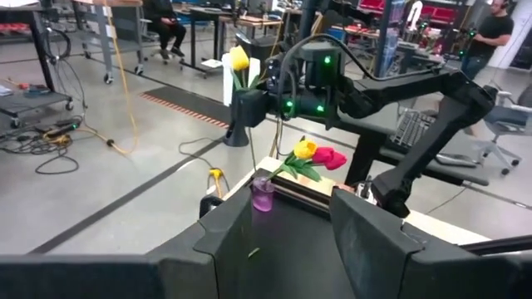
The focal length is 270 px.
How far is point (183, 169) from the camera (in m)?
2.221
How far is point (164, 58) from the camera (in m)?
4.771
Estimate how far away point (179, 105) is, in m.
3.266
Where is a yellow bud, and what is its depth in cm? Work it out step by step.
Location: (303, 149)
Edges: (299, 158), (310, 141)
Apparent size = sqrt((310 - 299)**2 + (158 - 141)**2) = 20 px
Real size ~ 3.8 cm
Depth = focal length * real size / apparent size = 270 * 3.8 / 20 = 51.3 cm
